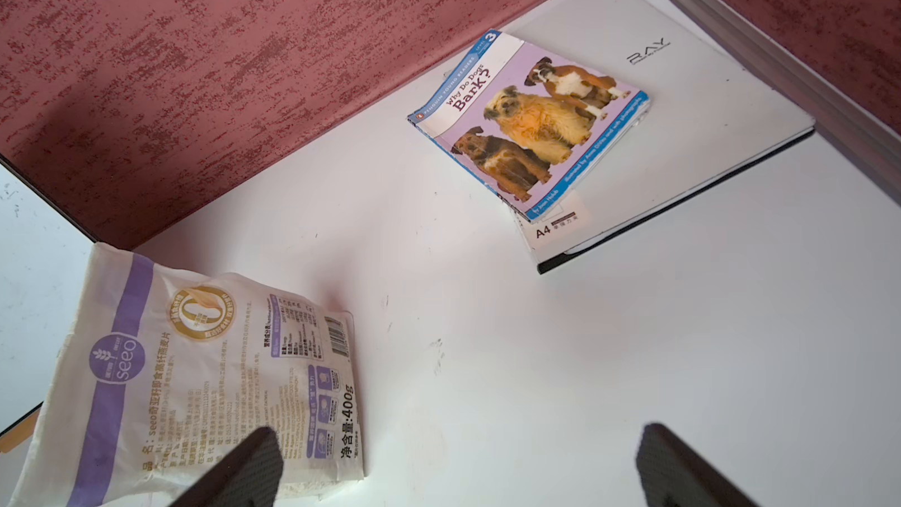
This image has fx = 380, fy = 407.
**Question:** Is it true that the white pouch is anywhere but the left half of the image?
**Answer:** no

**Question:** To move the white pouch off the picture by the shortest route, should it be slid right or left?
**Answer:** left

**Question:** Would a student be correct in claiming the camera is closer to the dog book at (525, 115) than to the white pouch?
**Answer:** no

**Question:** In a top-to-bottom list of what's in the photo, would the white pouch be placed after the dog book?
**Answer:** yes

